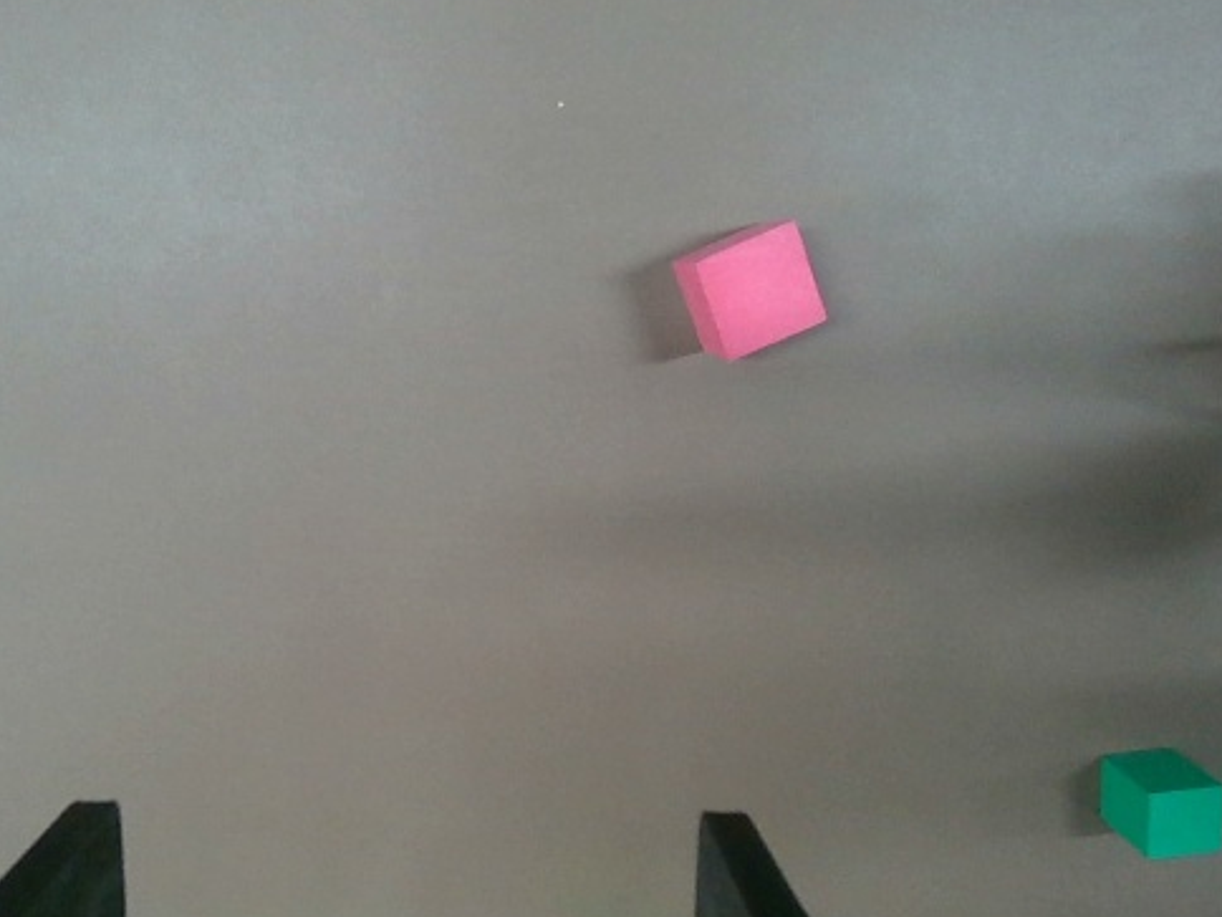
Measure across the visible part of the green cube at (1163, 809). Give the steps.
Physical size ≈ 7.3 cm
Edges: (1163, 749), (1163, 857)
Apparent size = 857 - 749 = 108 px
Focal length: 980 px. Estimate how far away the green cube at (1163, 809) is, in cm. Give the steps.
Depth = focal length × physical size / apparent size = 980 × 7.3 / 108 = 66.2 cm
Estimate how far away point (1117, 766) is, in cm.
66.7
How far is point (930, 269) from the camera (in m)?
0.598
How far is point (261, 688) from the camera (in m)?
0.665
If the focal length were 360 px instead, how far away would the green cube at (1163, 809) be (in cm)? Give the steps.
Depth = focal length × physical size / apparent size = 360 × 7.3 / 108 = 24.3 cm
